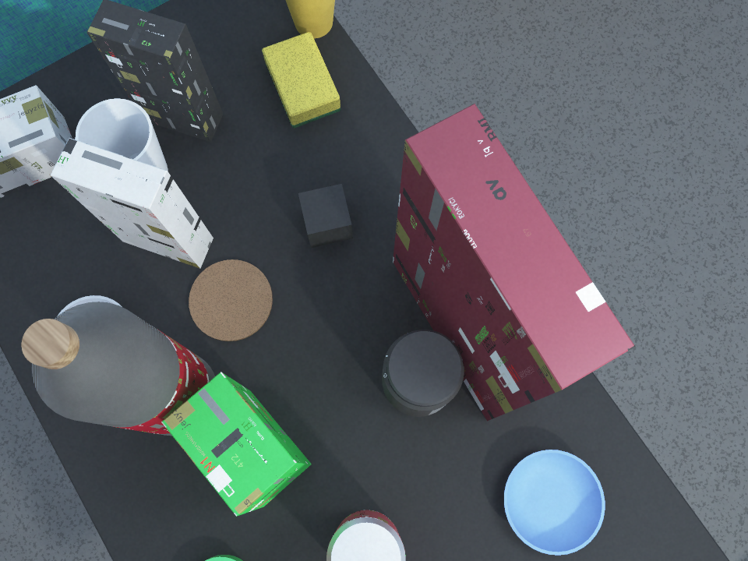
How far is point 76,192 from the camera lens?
2.107ft

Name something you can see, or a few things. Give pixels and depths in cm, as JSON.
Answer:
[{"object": "box", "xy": [495, 269], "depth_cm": 47.4}]

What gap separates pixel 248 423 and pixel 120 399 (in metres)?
0.117

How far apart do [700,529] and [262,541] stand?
43.5 cm

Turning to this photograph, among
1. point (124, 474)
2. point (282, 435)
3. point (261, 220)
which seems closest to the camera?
point (282, 435)

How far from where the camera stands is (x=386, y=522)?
0.618 m

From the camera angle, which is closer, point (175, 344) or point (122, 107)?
point (175, 344)

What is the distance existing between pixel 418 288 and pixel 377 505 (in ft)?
0.725

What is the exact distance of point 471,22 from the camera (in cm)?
176.6

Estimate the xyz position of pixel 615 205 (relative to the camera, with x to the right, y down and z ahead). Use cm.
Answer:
(54.7, -17.1, 164.8)

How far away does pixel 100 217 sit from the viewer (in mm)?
713

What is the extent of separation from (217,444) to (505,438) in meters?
0.305

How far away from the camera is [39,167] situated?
789mm

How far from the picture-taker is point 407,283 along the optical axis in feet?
2.531

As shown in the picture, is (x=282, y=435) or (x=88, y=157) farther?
(x=282, y=435)

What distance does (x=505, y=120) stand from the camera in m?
1.701

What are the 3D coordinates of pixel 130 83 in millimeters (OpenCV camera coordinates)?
(-249, -201, 744)

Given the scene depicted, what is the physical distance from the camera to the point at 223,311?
774 millimetres
